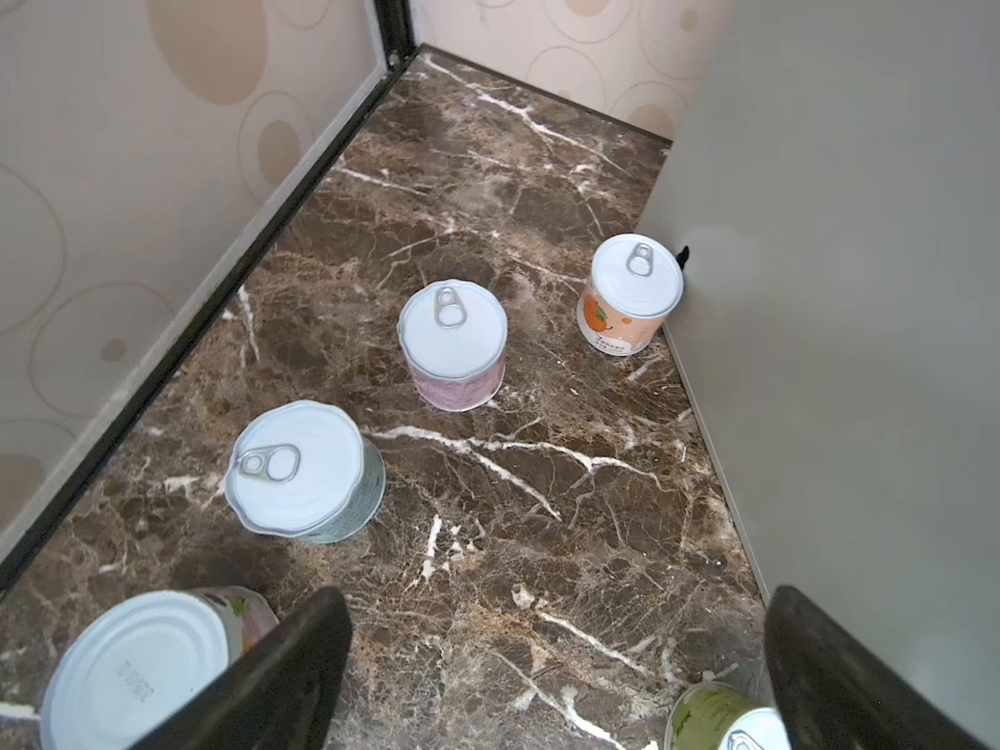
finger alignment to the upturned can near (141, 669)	19.9 cm left and 12.3 cm down.
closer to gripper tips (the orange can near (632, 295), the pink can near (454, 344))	The pink can.
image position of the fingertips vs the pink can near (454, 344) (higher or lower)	Lower.
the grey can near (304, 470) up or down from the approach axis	Down.
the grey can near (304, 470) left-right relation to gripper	Left.
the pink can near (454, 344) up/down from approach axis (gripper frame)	2.5 cm down.
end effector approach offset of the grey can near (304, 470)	13.9 cm.
